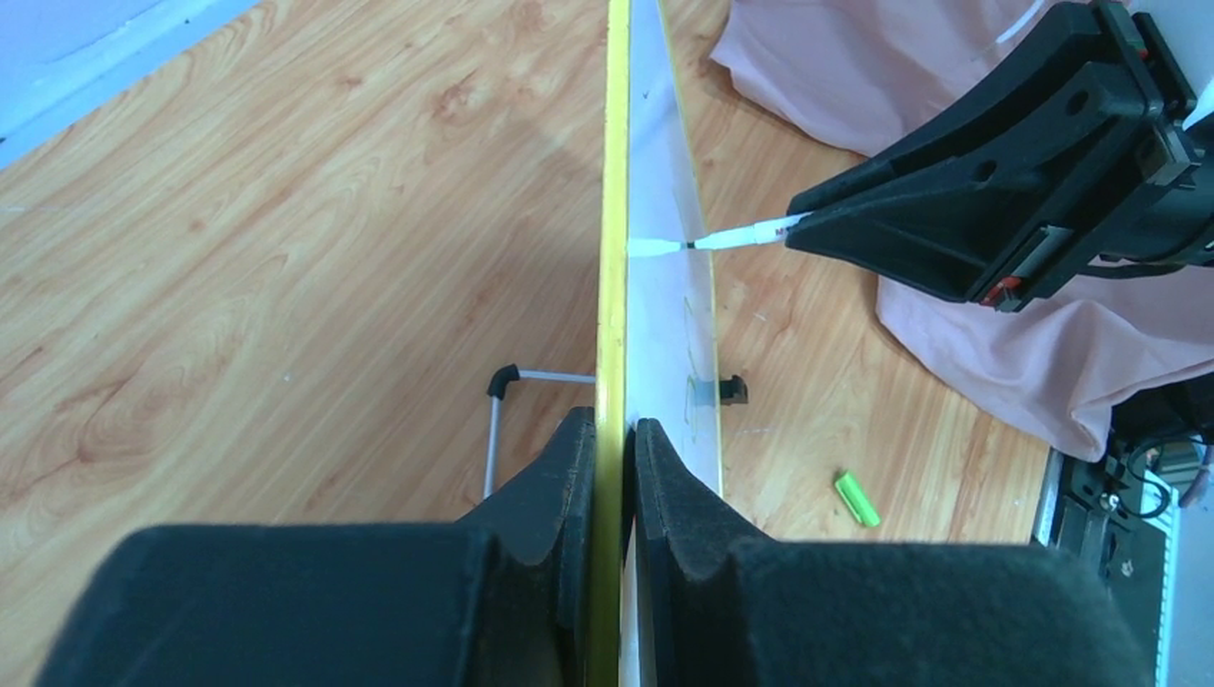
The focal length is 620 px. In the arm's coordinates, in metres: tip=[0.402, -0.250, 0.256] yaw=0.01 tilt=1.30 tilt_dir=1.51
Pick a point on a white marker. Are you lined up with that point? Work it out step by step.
White marker: pixel (765, 232)
Where the gripper would land if lowered vertically: (614, 426)
Offset right in the picture ≈ 0.083 m
Offset up in the picture ≈ 0.117 m
Picture right, in the arm's axes = (cos(yaw), sin(yaw)) = (cos(0.01), sin(0.01)) = (1.000, 0.010)
Picture up, in the arm's axes = (-sin(yaw), cos(yaw)) = (-0.010, 1.000)
Move = offset right × picture right + offset up × picture up = 0.083 × (1.000, 0.010) + 0.117 × (-0.010, 1.000) = (0.082, 0.118) m
Goal = tip + move = (0.402, -0.250) + (0.082, 0.118) = (0.484, -0.132) m
Distance to move = √(0.082² + 0.118²) = 0.144 m
Lined up (within 0.02 m)? 0.144 ≥ 0.02, so no
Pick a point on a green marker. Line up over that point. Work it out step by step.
Green marker: pixel (849, 490)
Where the gripper would land if lowered vertically: (614, 426)
Offset right in the picture ≈ 0.228 m
Offset up in the picture ≈ 0.045 m, after correcting for the viewing angle (in raw pixels, the point is below the landing spot)
Picture right, in the arm's axes = (cos(yaw), sin(yaw)) = (cos(0.01), sin(0.01)) = (1.000, 0.010)
Picture up, in the arm's axes = (-sin(yaw), cos(yaw)) = (-0.010, 1.000)
Move = offset right × picture right + offset up × picture up = 0.228 × (1.000, 0.010) + 0.045 × (-0.010, 1.000) = (0.228, 0.047) m
Goal = tip + move = (0.402, -0.250) + (0.228, 0.047) = (0.630, -0.203) m
Distance to move = √(0.228² + 0.047²) = 0.233 m
Lined up already (within 0.02 m)? 0.233 ≥ 0.02, so no
